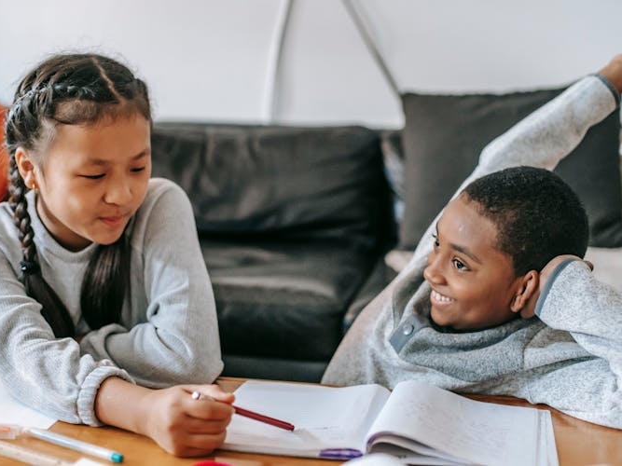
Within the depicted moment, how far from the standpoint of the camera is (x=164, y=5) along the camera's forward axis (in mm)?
2666

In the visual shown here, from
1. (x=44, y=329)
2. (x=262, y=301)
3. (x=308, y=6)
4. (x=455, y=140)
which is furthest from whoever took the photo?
(x=308, y=6)

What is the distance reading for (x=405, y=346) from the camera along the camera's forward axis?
3.70ft

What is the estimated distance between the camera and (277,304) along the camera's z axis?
69.6 inches

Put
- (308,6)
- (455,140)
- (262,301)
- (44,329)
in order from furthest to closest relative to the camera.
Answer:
(308,6) > (455,140) > (262,301) > (44,329)

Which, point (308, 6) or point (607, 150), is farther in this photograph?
point (308, 6)

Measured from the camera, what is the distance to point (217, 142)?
237cm

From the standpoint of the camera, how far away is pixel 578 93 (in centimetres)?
135

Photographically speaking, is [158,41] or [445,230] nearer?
[445,230]

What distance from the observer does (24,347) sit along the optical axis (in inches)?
40.5

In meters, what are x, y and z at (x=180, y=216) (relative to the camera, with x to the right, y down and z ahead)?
(-0.22, -0.03, 1.24)

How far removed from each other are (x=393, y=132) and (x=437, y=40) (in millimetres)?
378

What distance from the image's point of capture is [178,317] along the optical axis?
3.70ft

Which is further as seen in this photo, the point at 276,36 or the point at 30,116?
the point at 276,36

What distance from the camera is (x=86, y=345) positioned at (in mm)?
1139

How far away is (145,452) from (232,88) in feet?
6.42

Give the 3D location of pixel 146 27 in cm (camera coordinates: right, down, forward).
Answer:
(-60, -76, 269)

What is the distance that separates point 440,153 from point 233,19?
38.5 inches

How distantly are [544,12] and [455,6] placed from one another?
279 mm

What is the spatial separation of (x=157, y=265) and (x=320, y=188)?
1128 mm

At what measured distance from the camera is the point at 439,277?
111cm

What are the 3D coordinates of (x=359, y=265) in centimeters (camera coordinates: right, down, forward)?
(14, 9, 210)

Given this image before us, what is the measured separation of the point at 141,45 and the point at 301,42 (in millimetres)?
611
